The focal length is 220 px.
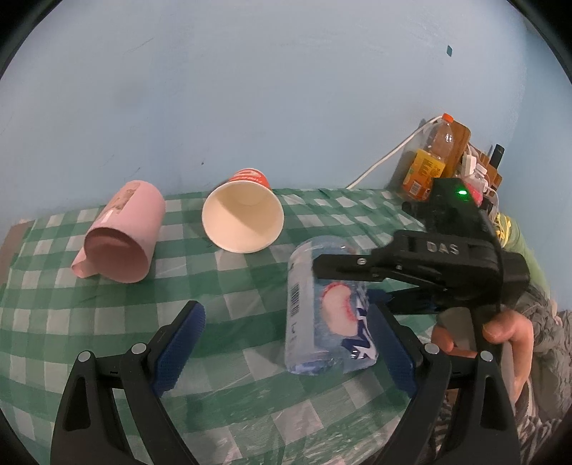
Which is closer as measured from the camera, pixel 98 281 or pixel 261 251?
pixel 98 281

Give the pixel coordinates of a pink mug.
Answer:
(122, 236)

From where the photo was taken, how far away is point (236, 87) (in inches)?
9.84

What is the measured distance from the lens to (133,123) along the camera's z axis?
0.712 feet

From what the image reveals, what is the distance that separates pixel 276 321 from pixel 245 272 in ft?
0.217

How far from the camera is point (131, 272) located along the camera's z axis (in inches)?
7.22

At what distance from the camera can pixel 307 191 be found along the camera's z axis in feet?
1.367

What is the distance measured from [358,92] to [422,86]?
22.0 centimetres

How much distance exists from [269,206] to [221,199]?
0.057 m

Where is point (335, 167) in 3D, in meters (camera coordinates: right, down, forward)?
(0.107, -0.153, 0.432)

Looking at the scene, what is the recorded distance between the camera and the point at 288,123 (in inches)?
12.78

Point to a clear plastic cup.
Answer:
(327, 304)

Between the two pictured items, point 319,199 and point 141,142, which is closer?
point 141,142

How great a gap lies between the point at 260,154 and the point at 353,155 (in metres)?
0.208

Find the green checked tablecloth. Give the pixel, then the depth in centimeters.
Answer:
(232, 358), 16.2 centimeters

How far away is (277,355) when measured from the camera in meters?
0.173

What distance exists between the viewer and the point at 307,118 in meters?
0.331

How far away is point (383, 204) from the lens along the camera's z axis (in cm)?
45.4

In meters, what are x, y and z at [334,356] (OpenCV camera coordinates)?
(0.031, 0.073, 0.122)

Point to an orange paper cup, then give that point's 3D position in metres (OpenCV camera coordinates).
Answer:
(243, 218), at (-0.053, -0.029, 0.283)

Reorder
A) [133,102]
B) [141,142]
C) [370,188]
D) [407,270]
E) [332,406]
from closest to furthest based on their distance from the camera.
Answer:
[407,270] → [332,406] → [133,102] → [141,142] → [370,188]
